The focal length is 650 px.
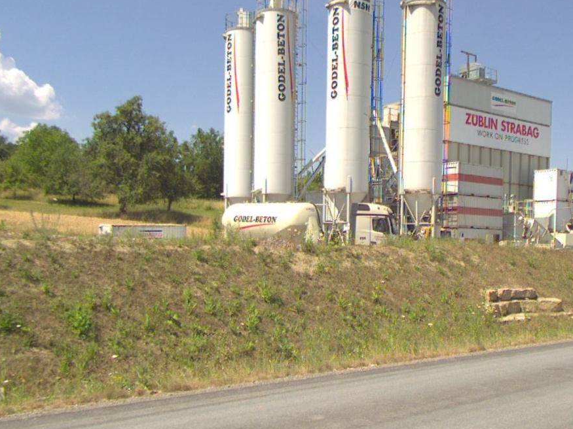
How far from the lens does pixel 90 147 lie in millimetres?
67369

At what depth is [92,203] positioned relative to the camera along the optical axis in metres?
78.1

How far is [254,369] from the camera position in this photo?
9.51 metres

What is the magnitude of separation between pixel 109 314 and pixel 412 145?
3297 centimetres

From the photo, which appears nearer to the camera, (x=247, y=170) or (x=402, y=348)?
(x=402, y=348)

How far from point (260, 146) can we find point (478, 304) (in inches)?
1131

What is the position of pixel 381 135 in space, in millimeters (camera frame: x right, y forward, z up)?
(7703, 52744, 6086)

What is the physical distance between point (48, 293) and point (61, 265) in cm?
91

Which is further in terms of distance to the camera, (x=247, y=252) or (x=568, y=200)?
(x=568, y=200)

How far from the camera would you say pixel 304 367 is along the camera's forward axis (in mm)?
9797

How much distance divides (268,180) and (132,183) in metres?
26.1

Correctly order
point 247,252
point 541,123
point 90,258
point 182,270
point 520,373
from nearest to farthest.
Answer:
1. point 520,373
2. point 90,258
3. point 182,270
4. point 247,252
5. point 541,123

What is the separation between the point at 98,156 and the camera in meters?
67.1

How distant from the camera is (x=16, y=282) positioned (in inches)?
441

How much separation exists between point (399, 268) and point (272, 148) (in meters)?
27.1

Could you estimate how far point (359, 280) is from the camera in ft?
54.3

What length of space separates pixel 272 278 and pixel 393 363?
533cm

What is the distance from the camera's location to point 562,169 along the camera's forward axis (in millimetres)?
60836

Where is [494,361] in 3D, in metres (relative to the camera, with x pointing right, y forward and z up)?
(3.30, 10.10, -2.25)

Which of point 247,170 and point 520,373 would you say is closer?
point 520,373

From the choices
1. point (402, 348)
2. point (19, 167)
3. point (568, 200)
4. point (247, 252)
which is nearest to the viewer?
point (402, 348)

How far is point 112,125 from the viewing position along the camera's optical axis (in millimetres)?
68167

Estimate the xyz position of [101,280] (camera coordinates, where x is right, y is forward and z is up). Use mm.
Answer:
(-3475, 12277, -1215)
